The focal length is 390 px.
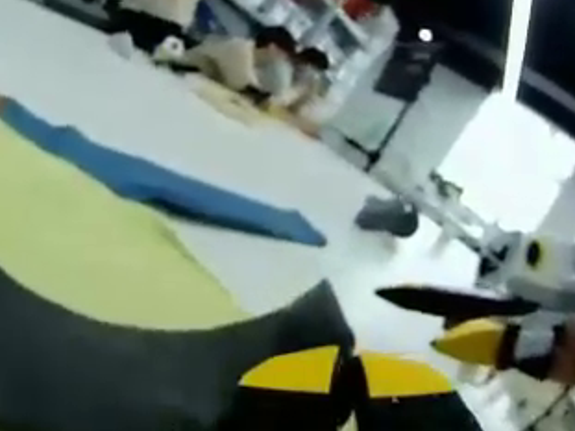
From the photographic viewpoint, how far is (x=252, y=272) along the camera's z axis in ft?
1.204

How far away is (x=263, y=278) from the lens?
1.217ft

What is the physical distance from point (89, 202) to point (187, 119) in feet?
1.609

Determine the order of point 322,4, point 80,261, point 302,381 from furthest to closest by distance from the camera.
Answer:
point 322,4 > point 80,261 > point 302,381

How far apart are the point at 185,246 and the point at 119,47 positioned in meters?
0.825

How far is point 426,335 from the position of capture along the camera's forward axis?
45.7 cm

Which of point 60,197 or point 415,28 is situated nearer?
point 60,197

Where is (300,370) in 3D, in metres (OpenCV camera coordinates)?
(0.003, 0.043, 0.103)

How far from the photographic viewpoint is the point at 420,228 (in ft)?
4.335

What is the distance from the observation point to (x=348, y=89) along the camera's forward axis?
5.476 metres

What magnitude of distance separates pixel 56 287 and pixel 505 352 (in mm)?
289

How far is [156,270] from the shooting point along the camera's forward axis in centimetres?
27.4

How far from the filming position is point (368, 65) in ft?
17.634

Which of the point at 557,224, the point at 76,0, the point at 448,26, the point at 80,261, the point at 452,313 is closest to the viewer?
the point at 80,261

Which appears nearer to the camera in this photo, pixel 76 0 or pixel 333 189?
pixel 333 189

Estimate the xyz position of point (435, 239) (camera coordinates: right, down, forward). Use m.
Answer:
(0.496, 0.087, 1.264)

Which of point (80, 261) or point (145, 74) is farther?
point (145, 74)

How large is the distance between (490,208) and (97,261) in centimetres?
544.6

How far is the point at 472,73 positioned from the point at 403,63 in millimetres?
3875

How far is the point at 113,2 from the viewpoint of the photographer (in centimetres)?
194.4

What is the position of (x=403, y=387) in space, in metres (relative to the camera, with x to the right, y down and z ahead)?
(0.028, 0.044, 0.089)

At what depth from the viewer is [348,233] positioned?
2.288 ft

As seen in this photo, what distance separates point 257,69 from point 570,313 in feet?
6.379
